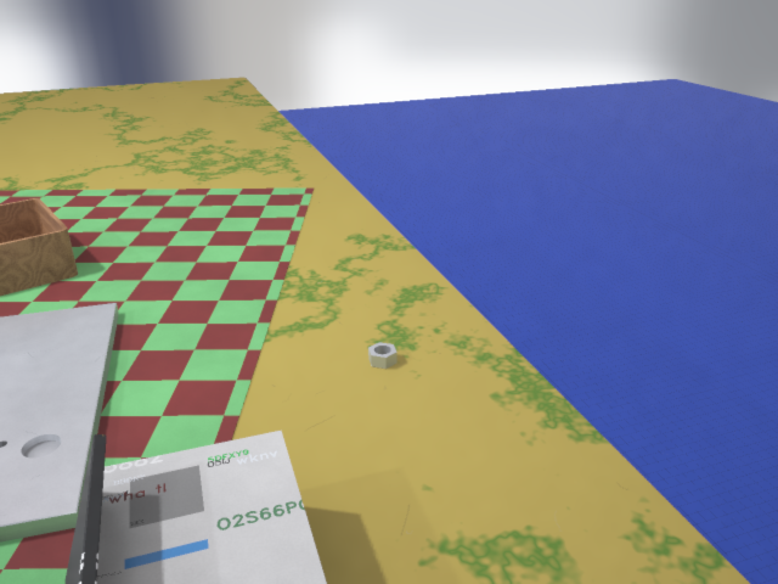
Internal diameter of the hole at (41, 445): 0.7 in
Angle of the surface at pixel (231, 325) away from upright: 90°
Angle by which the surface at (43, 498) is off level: 0°
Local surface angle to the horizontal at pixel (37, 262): 90°
